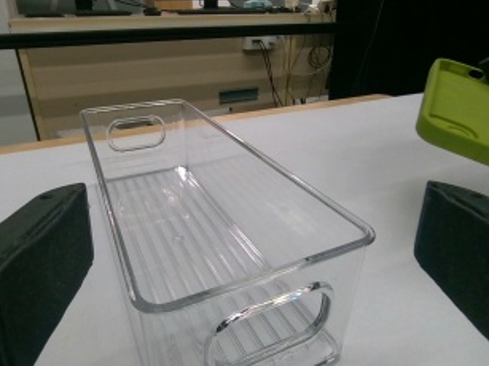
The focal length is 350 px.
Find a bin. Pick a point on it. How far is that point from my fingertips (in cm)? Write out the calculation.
Where the fingertips would meet: at (245, 197), depth ~ 11.4 cm
Bin: at (212, 223), depth ~ 28.0 cm
Ahead = object depth - fingertip depth = 28.0 - 11.4 = 16.6 cm
Right of the fingertips ~ -1.2 cm
Down from the fingertips ~ 3.2 cm
Distance = sqrt(ahead**2 + right**2 + down**2) = sqrt(16.6**2 + (-1.2)**2 + 3.2**2) = 16.9 cm
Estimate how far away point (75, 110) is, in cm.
140.4
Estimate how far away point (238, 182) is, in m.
0.254
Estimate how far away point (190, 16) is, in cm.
139.1
